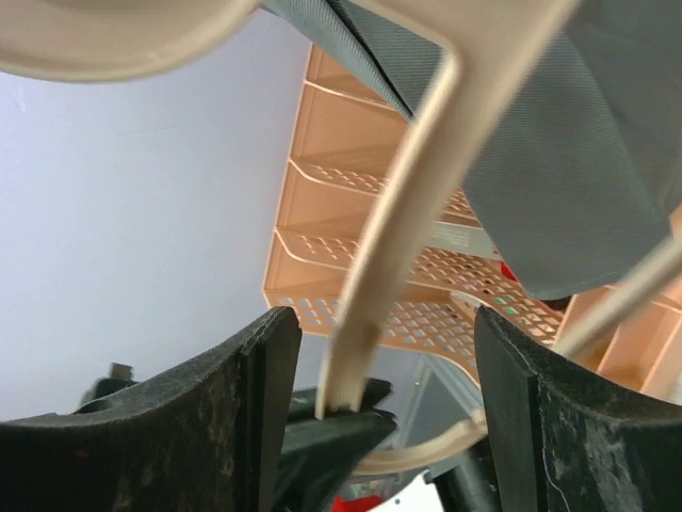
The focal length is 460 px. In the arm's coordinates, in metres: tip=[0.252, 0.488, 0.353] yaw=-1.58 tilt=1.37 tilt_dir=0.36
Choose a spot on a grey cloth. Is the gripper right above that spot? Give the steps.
Grey cloth: pixel (597, 152)
Spot straight below the gripper: (385, 317)
Error right in the image ~ 0.035 m
Error up in the image ~ 0.060 m
Image right, in the arm's axes = (cos(yaw), sin(yaw)) = (cos(-1.58), sin(-1.58)) = (-0.009, -1.000)
Image up, in the arm's axes = (-sin(yaw), cos(yaw)) = (1.000, -0.009)
Move = error right * image right + error up * image up = 0.035 * (-0.009, -1.000) + 0.060 * (1.000, -0.009) = (0.060, -0.036) m
Target = tip + move = (0.252, 0.488) + (0.060, -0.036) = (0.312, 0.452) m
Length of the move = sqrt(0.060**2 + (-0.036)**2) = 0.070 m
Lined up (within 0.02 m)? 0.070 >= 0.02, so no
